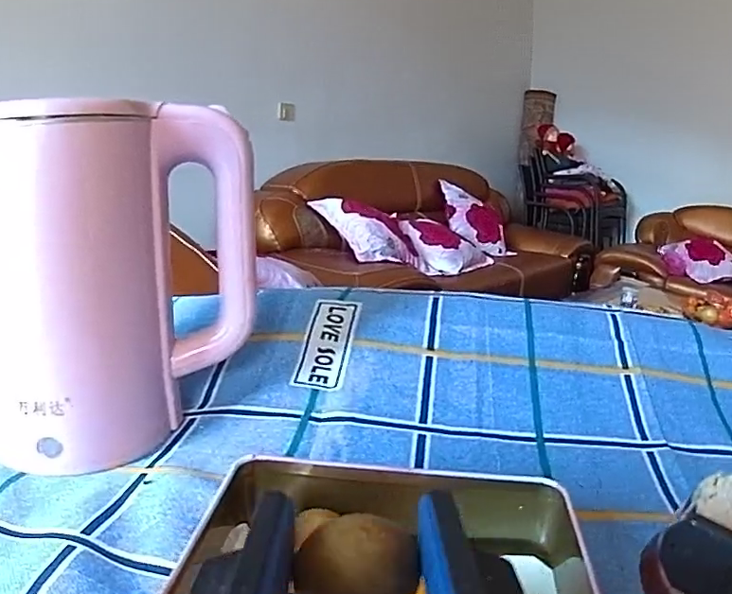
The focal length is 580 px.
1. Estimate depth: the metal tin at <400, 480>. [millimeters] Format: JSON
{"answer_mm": 249}
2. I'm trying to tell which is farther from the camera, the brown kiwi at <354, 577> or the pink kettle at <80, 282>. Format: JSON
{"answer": "pink kettle"}
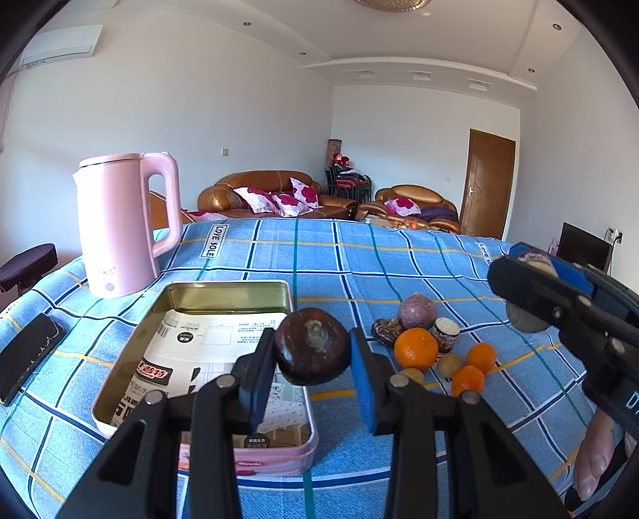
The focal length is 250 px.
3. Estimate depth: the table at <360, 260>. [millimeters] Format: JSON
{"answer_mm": 435}
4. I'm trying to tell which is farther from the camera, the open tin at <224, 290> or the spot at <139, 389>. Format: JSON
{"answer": "open tin at <224, 290>"}
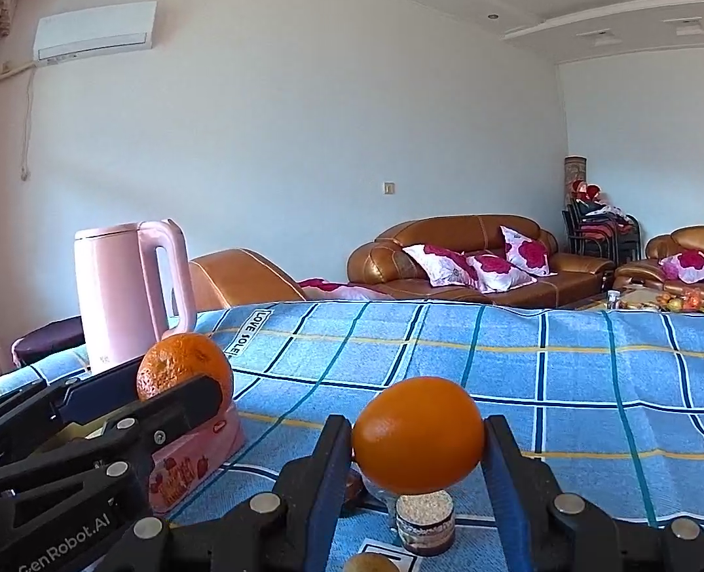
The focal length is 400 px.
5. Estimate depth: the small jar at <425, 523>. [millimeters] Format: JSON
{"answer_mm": 184}
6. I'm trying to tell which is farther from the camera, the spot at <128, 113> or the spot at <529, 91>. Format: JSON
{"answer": "spot at <529, 91>"}
